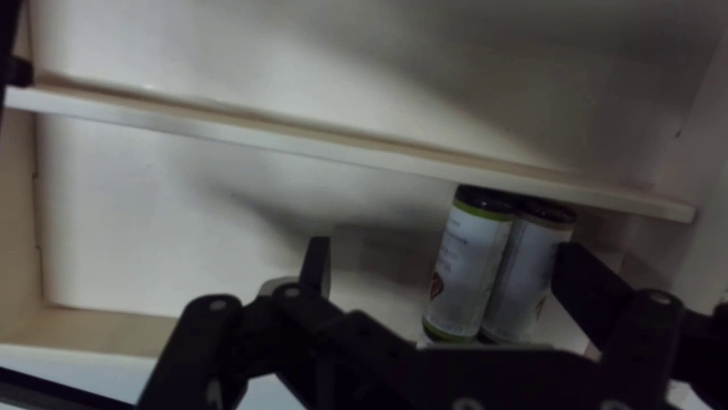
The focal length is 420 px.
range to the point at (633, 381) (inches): 3.0
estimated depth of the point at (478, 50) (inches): 6.1
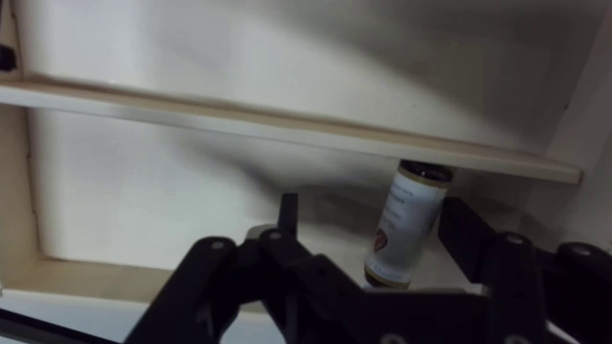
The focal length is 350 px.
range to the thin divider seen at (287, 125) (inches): 5.9
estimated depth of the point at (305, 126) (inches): 6.1
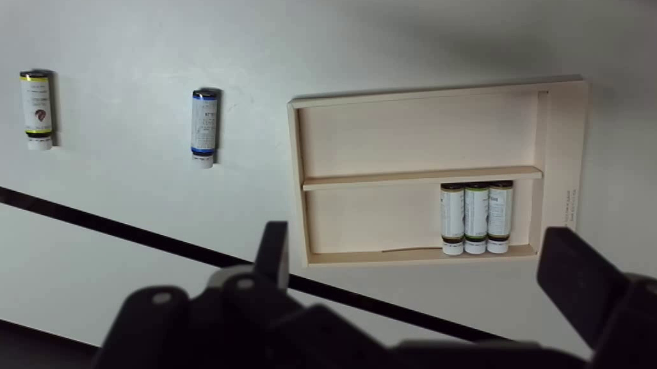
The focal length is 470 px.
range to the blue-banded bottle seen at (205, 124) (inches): 18.7
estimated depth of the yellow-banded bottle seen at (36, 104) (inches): 18.6
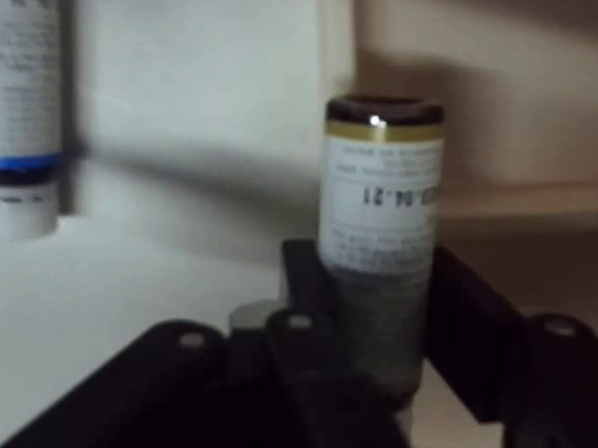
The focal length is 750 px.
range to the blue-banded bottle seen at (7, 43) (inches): 6.8
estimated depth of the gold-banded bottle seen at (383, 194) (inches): 5.7
